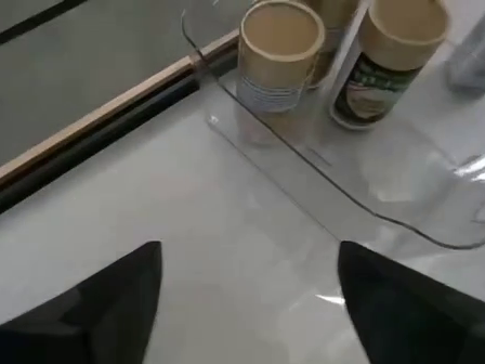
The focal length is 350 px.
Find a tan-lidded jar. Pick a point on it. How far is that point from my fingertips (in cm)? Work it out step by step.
Where the fingertips would meet: pixel (254, 259), depth ≈ 11.0 cm
Tan-lidded jar: pixel (404, 28), depth ≈ 24.6 cm
Forward = object depth − fingertip depth = 24.6 − 11.0 = 13.6 cm
Right of the fingertips ≈ 11.9 cm
Down from the fingertips ≈ -13.9 cm
Distance = √(forward² + right² + down²) = √(13.6² + 11.9² + (-13.9)²) = 22.8 cm
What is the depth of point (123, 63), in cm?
150.0
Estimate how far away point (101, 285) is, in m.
0.073
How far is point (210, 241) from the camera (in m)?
0.308
